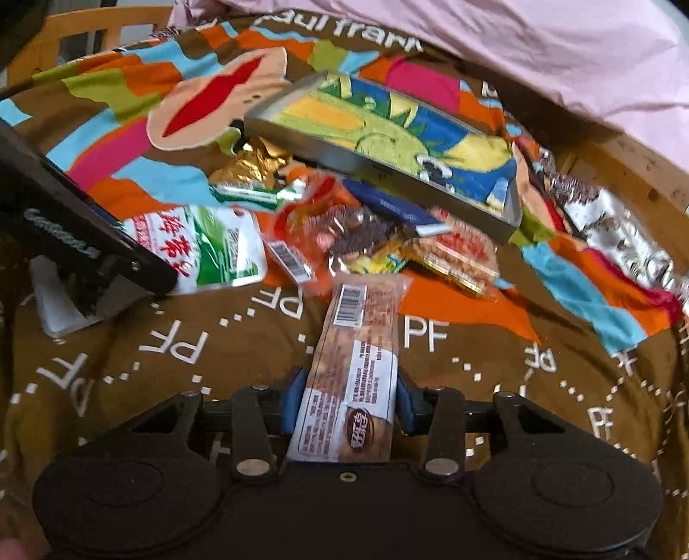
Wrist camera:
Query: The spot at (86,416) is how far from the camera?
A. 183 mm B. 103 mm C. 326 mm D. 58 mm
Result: B
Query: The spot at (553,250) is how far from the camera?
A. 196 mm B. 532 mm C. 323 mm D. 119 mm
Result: C
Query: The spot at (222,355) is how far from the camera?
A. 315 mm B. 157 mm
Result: B
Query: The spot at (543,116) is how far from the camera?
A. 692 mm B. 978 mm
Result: A
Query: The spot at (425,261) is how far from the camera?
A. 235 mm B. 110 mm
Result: A
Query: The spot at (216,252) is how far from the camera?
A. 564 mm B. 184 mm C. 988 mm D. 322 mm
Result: B
